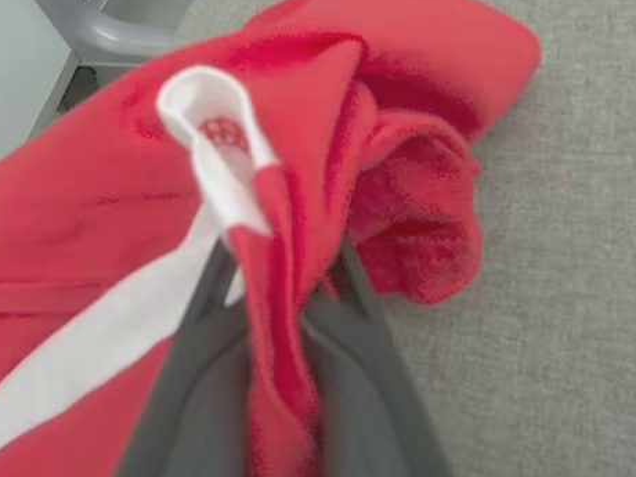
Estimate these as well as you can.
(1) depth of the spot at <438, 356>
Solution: 6.6 inches, roughly.
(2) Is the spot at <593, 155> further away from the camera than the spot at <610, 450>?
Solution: Yes.
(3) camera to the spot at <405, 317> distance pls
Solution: The camera is 6.9 inches from the spot at <405, 317>.
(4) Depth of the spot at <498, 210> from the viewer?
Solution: I'd say 7.2 inches.
